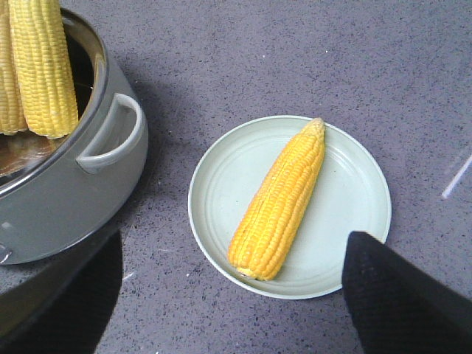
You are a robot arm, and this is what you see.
Question: If you stood in front of the camera facing into its lens, which hand would be on the side of the white plate at [349, 200]: right or left?
Options: right | left
Answer: left

Question: If I push the white plate at [349, 200] from its left side, will it move away from the centre or toward the centre of the photo?
Options: toward the centre | away from the centre
Answer: away from the centre

